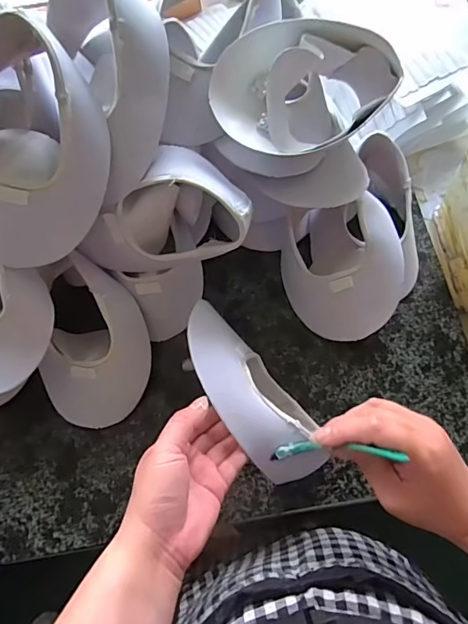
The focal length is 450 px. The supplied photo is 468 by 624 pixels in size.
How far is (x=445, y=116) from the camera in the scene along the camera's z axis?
535 millimetres

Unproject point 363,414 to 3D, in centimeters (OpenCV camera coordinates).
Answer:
(9.7, 7.6, 33.7)

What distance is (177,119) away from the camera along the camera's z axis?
402 millimetres

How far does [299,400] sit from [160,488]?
20.5 centimetres

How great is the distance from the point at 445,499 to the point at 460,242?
0.29m

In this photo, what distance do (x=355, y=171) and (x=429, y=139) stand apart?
0.17 m

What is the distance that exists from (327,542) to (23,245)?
0.36 m

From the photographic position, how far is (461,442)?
1.510 ft

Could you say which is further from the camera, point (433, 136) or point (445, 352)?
point (433, 136)

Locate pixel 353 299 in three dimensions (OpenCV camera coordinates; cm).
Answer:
(12.5, -1.3, 47.3)

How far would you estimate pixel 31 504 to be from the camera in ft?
1.50

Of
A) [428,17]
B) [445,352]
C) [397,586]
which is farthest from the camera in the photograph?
[428,17]

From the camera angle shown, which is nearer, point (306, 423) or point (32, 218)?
point (32, 218)

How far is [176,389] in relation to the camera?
49.3cm

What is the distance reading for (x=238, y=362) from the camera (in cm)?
40.9

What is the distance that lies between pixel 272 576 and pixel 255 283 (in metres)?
0.30

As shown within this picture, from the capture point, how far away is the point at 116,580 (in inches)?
11.39

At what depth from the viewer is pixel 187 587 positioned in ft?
1.51

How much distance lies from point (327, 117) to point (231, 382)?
0.28m

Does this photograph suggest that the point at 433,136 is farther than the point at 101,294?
Yes

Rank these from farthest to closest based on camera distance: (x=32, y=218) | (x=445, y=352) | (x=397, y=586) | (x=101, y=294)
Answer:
(x=445, y=352), (x=101, y=294), (x=32, y=218), (x=397, y=586)

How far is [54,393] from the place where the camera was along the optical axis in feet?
1.58

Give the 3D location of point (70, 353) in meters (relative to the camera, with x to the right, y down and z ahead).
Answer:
(-0.170, 0.044, 0.470)
